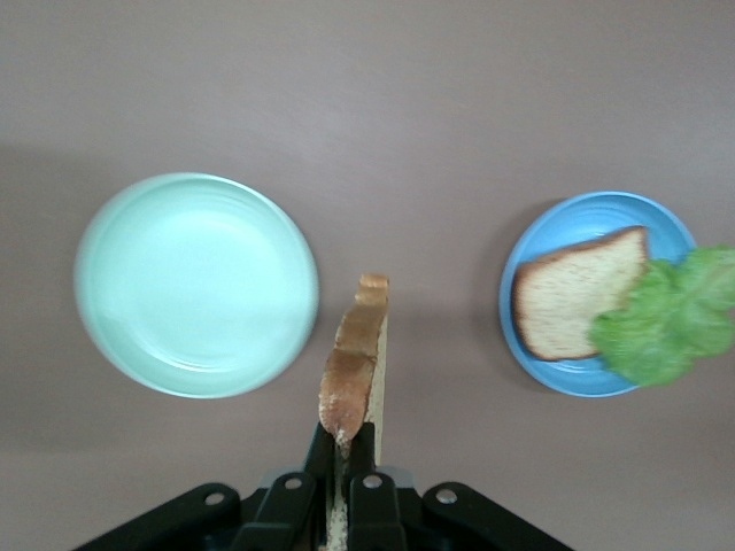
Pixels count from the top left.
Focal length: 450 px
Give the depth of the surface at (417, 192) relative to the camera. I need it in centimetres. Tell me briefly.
The depth of the surface at (417, 192) is 41.5 centimetres.

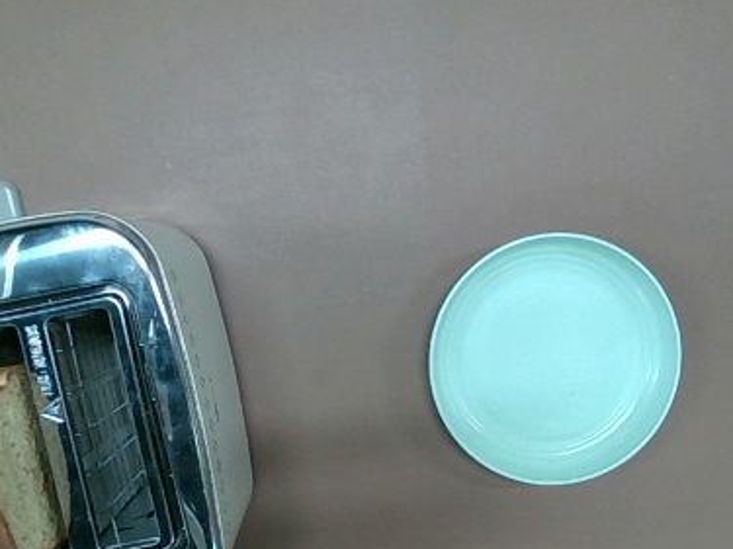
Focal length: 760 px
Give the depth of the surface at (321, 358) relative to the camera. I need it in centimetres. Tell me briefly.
The depth of the surface at (321, 358) is 60.5 centimetres.

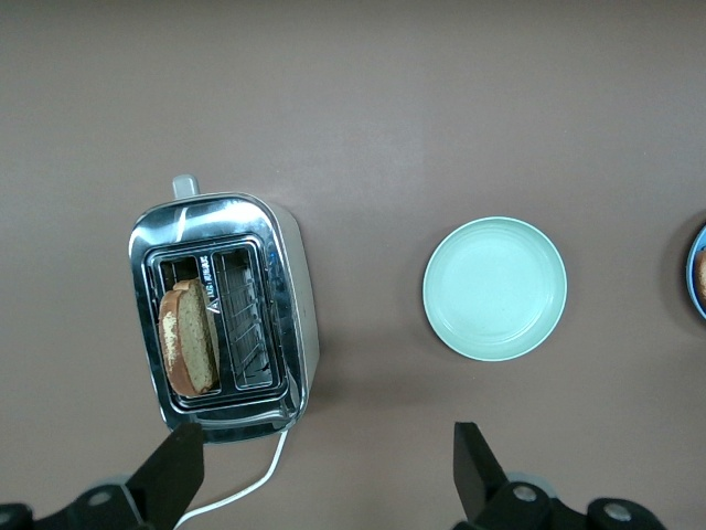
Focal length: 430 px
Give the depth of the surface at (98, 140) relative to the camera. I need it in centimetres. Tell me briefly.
The depth of the surface at (98, 140) is 57.9 centimetres.

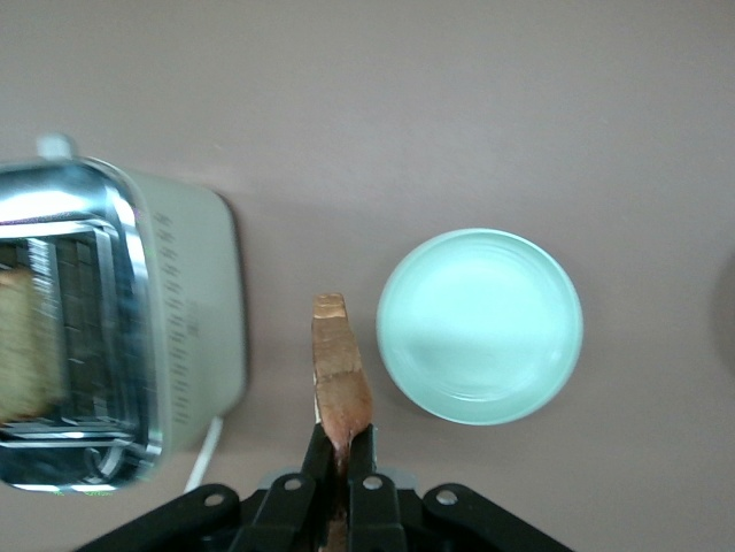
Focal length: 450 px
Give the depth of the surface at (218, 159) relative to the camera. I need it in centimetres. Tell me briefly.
The depth of the surface at (218, 159) is 48.3 centimetres.

